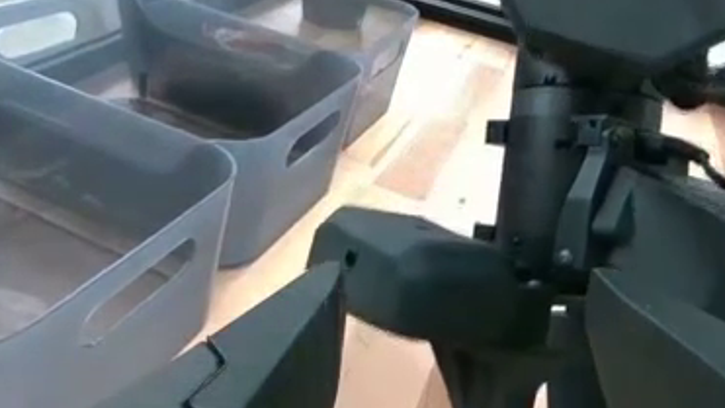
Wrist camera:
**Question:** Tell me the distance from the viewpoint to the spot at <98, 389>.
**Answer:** 241 millimeters

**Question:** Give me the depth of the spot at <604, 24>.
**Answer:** 146 millimeters

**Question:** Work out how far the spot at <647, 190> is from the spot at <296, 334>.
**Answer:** 147 millimeters

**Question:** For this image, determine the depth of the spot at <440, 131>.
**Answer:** 505 millimeters

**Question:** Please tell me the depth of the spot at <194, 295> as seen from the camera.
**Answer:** 274 millimeters

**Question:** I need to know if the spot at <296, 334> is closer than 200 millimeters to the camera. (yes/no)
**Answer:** Yes

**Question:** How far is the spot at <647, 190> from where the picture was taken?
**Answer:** 187 millimeters

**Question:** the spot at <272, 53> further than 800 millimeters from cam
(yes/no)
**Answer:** No

